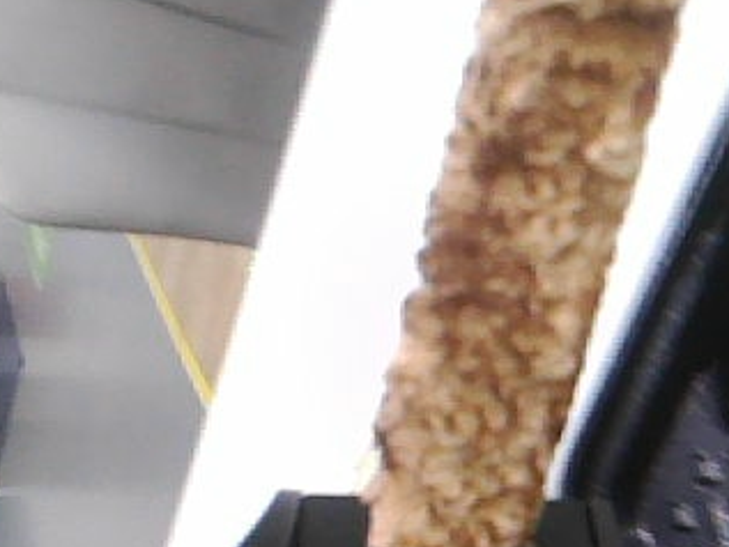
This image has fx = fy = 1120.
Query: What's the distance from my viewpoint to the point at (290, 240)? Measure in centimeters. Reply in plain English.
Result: The camera sees the point at (290, 240) at a depth of 56.3 cm.
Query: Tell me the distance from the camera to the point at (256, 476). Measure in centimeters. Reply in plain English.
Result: The camera is separated from the point at (256, 476) by 55.2 cm.
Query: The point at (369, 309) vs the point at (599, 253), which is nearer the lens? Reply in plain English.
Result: In the depth comparison of the point at (369, 309) and the point at (599, 253), the closer one is the point at (599, 253).
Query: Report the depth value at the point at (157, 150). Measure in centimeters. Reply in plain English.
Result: The camera sees the point at (157, 150) at a depth of 127.6 cm.
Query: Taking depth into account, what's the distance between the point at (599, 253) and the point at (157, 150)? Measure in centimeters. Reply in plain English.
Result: distance from the point at (599, 253) to the point at (157, 150) is roughly 121.7 cm
